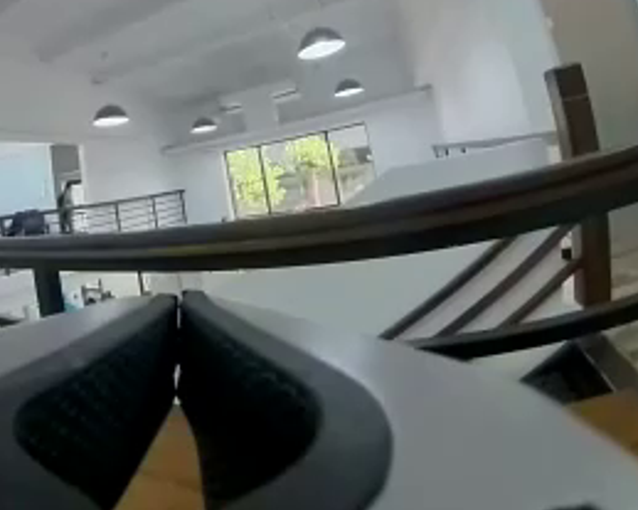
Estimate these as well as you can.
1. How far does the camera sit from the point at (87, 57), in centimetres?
440.7 cm.
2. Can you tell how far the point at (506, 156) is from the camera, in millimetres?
The point at (506, 156) sits about 1964 mm away.
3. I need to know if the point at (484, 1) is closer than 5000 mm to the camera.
yes
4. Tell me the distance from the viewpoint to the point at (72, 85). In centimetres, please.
Its depth is about 459.7 cm.
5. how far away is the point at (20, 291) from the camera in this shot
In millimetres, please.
Estimated at 4430 mm.
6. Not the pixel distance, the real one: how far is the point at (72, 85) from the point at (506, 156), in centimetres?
Somewhere around 592.9 cm.
